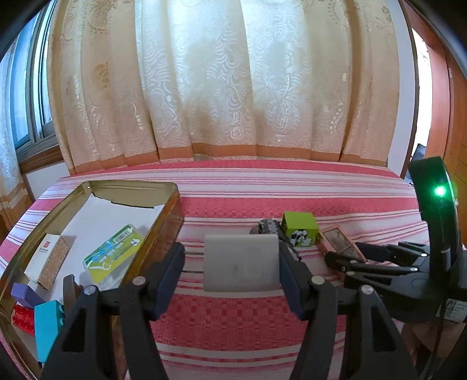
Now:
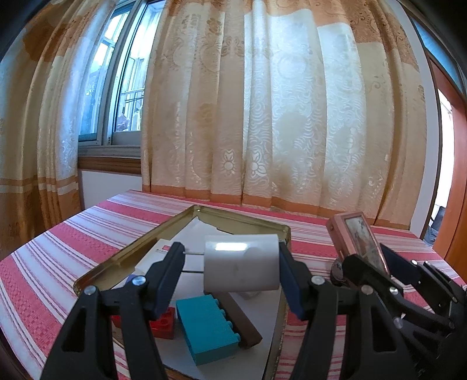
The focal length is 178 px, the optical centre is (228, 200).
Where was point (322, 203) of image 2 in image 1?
[261, 140]
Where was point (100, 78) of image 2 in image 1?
[22, 79]
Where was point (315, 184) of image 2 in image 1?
[244, 117]
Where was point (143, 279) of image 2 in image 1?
on the gripper
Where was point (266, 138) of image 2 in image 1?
[165, 77]
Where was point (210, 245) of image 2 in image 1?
moved
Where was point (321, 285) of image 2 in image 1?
on the gripper
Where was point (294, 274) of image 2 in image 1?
on the gripper
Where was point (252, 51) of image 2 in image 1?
out of view
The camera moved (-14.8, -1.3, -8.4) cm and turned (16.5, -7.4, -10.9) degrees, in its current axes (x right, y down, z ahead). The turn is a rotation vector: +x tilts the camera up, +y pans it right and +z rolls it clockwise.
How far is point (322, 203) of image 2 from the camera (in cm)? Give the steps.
Same point in image 1: (261, 140)
Lens distortion: too large to triangulate
Depth ≈ 51.5 cm
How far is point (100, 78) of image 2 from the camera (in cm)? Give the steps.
Same point in image 1: (22, 79)
Lens distortion: too large to triangulate
Depth ≈ 56.1 cm
